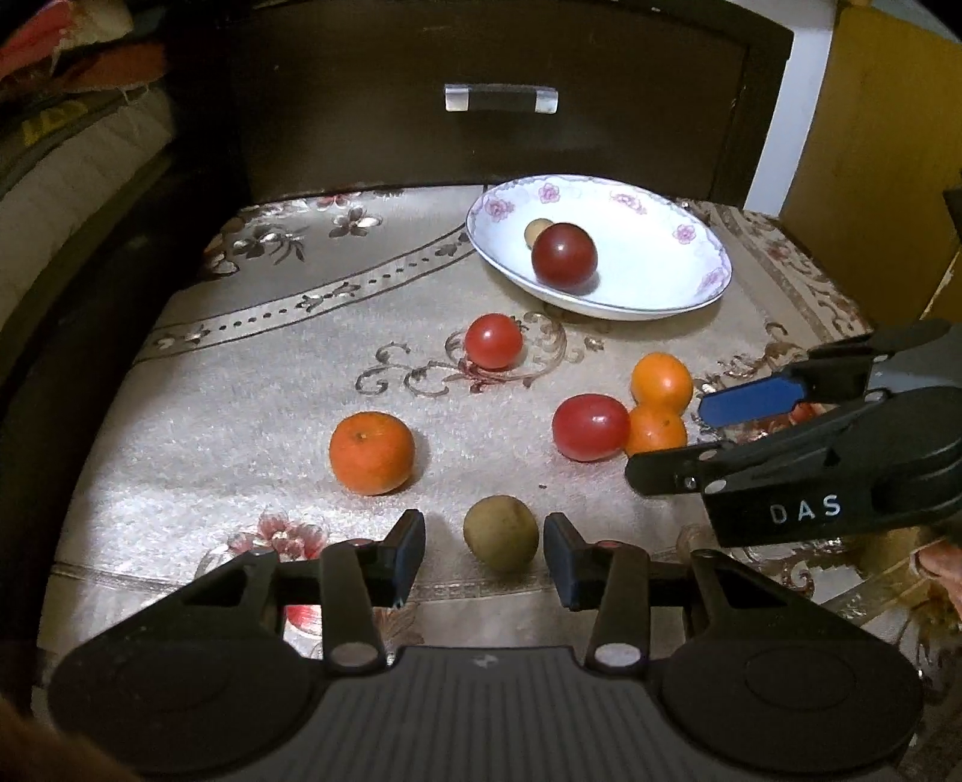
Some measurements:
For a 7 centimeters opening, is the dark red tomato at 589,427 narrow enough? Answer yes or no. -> Yes
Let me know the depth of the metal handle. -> 27.6 centimeters
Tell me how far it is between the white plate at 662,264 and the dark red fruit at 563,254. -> 10.0 centimeters
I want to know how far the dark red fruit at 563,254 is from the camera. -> 23.8 centimeters
